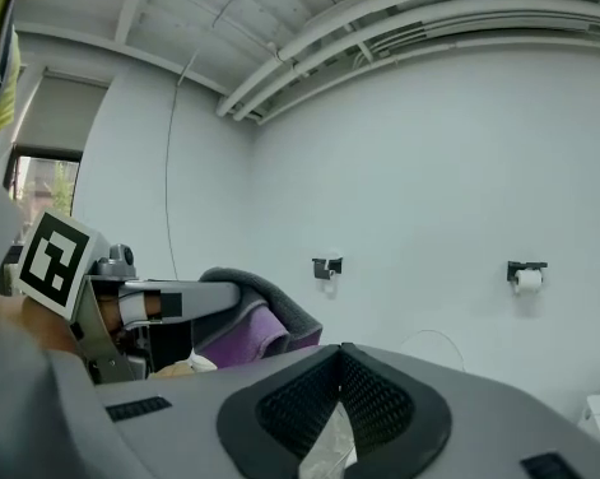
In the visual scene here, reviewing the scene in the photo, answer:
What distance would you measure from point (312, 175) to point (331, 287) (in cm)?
83.7

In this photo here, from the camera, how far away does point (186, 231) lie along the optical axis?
1.608 m

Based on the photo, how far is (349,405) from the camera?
0.082 meters

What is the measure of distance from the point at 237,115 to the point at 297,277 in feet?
5.440

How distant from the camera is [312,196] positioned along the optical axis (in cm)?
141.7

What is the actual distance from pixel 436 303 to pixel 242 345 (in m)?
0.985

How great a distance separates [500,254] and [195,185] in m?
2.203

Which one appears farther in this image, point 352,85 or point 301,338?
point 352,85

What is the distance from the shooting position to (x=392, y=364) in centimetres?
7.3

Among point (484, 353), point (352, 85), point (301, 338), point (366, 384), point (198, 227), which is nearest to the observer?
point (366, 384)

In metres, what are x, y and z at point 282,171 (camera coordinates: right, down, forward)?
(-0.168, -0.601, 1.693)

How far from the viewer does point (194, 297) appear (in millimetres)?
159

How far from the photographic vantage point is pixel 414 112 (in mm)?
911

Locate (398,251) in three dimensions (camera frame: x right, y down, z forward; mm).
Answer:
(531, 64, 956)

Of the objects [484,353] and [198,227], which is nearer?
[484,353]

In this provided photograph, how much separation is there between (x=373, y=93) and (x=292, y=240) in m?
1.243

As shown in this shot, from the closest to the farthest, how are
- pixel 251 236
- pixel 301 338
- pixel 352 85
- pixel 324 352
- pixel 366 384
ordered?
pixel 366 384 → pixel 324 352 → pixel 301 338 → pixel 352 85 → pixel 251 236

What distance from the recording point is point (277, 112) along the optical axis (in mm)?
1714

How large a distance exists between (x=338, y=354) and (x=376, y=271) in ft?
3.409

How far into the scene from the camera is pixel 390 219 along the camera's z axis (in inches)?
39.27

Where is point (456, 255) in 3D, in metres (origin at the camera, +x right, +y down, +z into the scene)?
(0.752, 0.071, 0.738)

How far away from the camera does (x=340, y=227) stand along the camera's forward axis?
4.035 ft

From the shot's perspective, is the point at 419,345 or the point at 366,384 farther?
the point at 419,345
